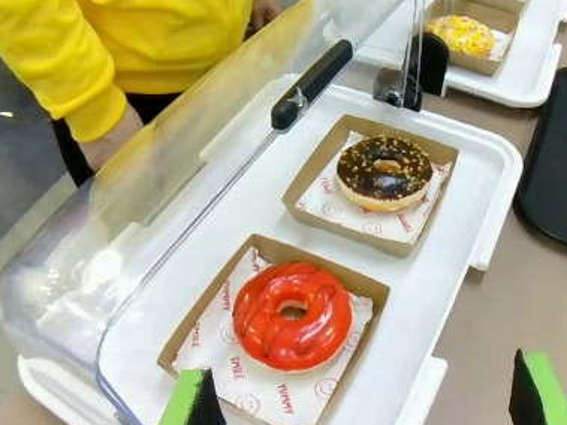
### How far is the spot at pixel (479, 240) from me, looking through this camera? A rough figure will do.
I'd estimate 46 centimetres.

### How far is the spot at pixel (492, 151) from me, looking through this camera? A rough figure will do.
I'd estimate 55 centimetres.

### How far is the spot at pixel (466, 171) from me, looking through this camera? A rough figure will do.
I'd estimate 55 centimetres.

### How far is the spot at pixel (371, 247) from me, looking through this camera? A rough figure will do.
I'd estimate 49 centimetres.

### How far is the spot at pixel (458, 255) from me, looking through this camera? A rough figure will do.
I'd estimate 48 centimetres.

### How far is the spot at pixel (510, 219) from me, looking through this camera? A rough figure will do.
I'd estimate 51 centimetres.

